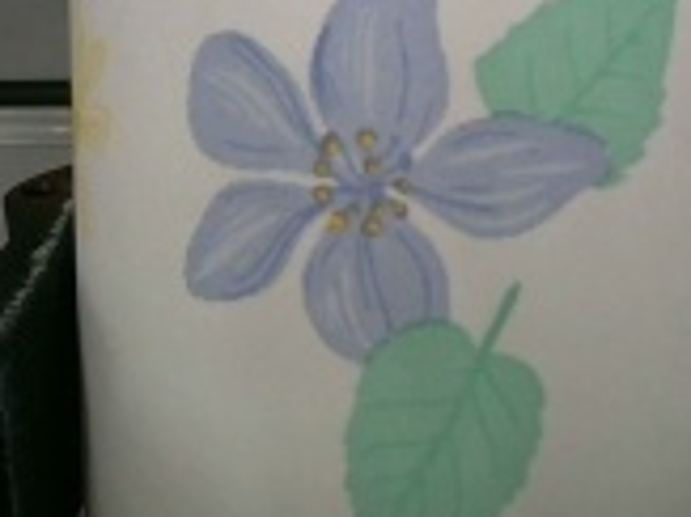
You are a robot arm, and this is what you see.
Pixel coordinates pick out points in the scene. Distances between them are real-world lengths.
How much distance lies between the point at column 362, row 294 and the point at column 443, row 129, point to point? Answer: 0.012 metres
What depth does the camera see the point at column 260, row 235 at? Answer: 0.061 metres
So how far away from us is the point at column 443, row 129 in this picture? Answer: 0.061 metres
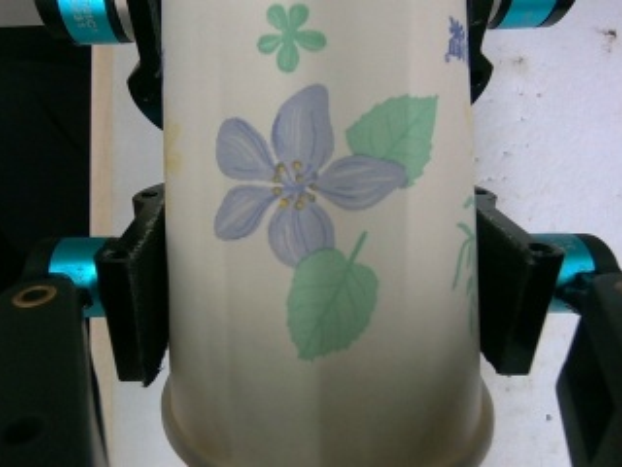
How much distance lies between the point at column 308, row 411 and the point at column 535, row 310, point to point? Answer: 0.041 metres
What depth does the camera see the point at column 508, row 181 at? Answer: 0.214 metres
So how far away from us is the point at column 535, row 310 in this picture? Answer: 0.071 metres
